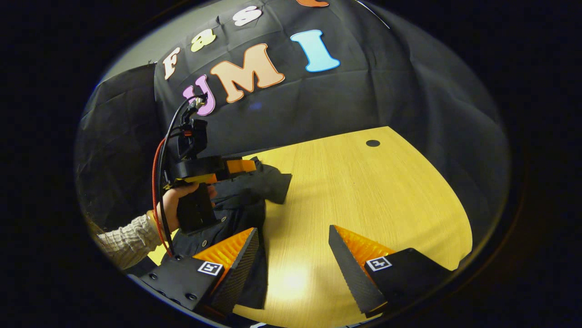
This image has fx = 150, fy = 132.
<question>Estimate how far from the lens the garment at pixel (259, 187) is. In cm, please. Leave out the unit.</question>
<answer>44.1</answer>
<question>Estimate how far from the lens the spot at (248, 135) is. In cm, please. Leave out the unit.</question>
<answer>84.1</answer>
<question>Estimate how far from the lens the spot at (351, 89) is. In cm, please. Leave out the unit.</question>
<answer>54.4</answer>
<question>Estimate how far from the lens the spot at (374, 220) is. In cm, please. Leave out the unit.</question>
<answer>26.4</answer>
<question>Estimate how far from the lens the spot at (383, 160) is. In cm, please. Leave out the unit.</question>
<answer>40.1</answer>
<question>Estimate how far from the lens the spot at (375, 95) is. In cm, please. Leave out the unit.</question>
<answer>52.1</answer>
